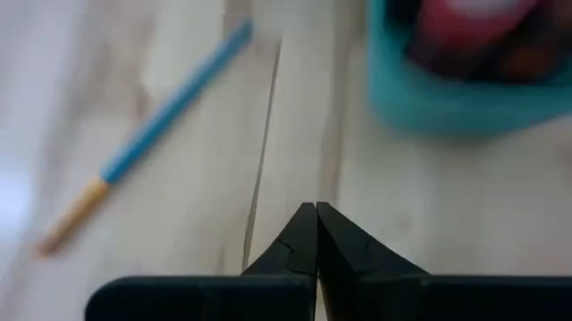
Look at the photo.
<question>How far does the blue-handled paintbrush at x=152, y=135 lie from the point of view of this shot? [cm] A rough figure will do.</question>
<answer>17 centimeters</answer>
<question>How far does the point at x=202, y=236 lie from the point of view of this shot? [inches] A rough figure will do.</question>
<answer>6 inches</answer>
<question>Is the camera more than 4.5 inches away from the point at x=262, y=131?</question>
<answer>Yes</answer>
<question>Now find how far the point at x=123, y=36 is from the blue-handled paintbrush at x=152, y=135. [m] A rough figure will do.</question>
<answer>0.08 meters</answer>
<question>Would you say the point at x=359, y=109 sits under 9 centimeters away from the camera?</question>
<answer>No</answer>
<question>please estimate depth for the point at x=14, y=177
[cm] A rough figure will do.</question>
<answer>17 centimeters</answer>
